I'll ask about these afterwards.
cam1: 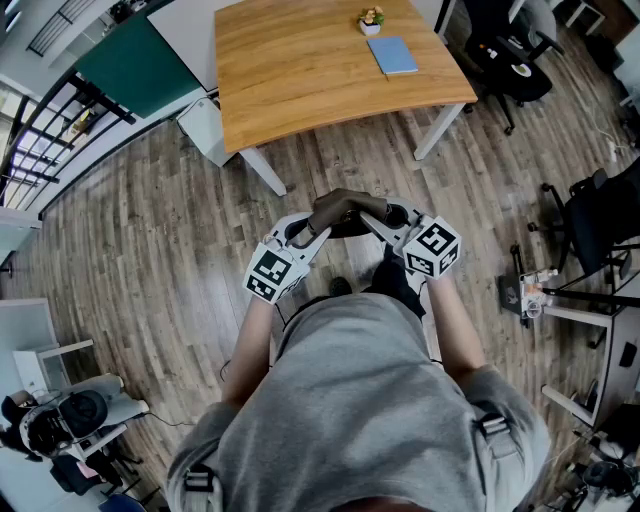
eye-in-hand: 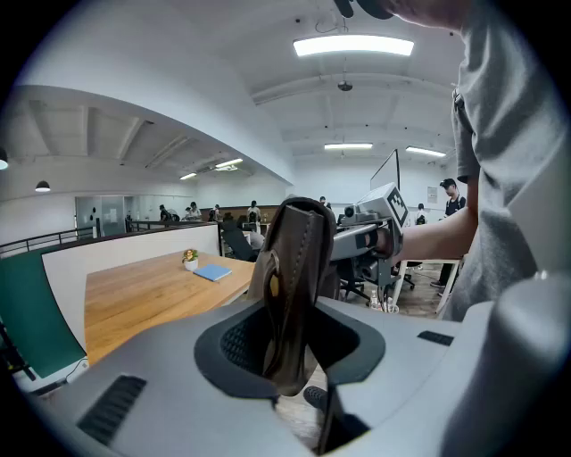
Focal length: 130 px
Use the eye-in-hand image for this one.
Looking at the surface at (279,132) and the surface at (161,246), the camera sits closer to the surface at (161,246).
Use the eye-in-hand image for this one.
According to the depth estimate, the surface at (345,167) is 4.0 m from the camera.
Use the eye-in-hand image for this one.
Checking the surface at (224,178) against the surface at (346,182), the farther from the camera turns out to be the surface at (224,178).
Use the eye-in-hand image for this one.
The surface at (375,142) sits 3.1 m from the camera.
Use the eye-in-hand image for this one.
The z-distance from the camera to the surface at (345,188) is 4.1 m.
